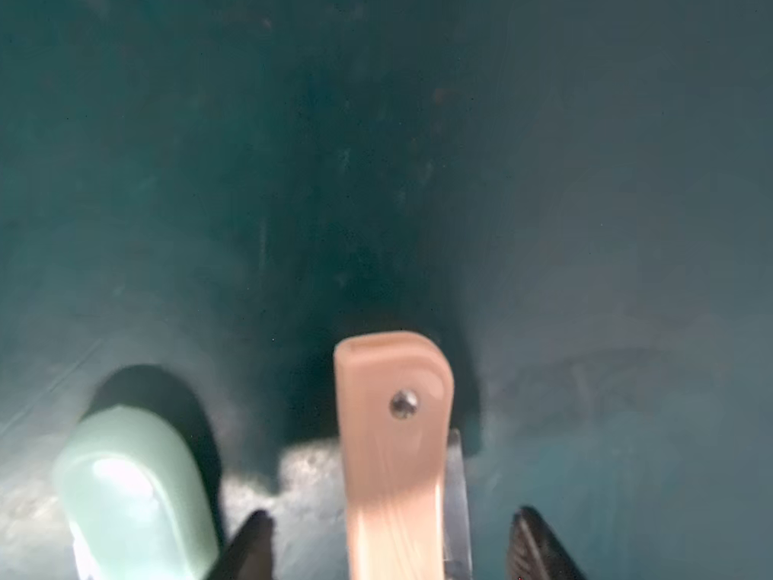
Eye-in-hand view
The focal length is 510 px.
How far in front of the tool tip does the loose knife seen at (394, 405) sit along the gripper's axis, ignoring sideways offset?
0.008 m

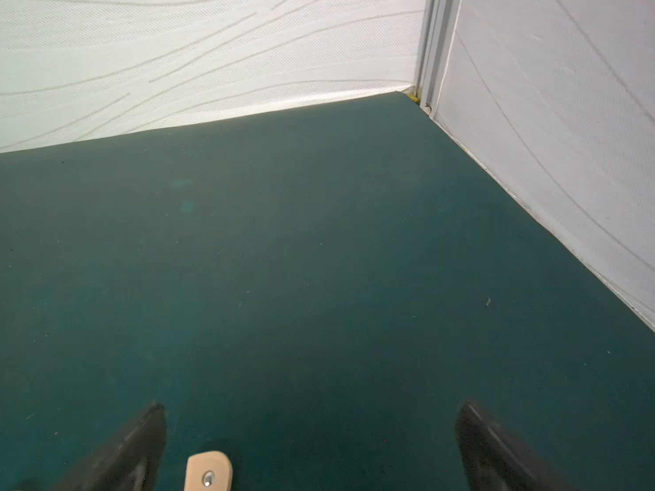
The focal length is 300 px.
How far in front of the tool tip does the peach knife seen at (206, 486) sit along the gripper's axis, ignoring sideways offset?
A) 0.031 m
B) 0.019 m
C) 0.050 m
B) 0.019 m

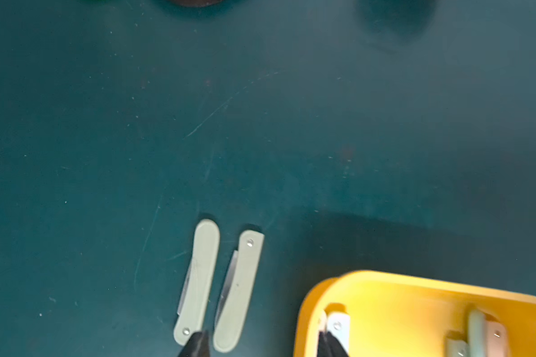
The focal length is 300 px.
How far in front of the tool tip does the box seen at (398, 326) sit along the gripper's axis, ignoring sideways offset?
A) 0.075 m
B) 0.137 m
B) 0.137 m

